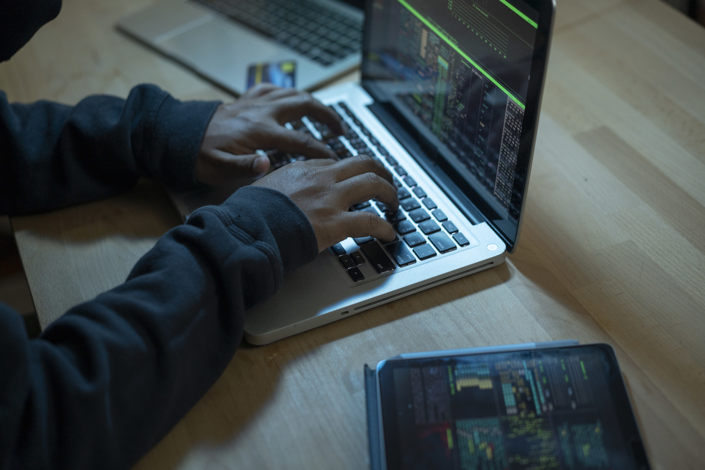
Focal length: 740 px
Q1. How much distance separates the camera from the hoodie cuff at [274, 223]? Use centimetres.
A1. 66.1

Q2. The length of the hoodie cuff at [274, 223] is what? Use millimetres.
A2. 93

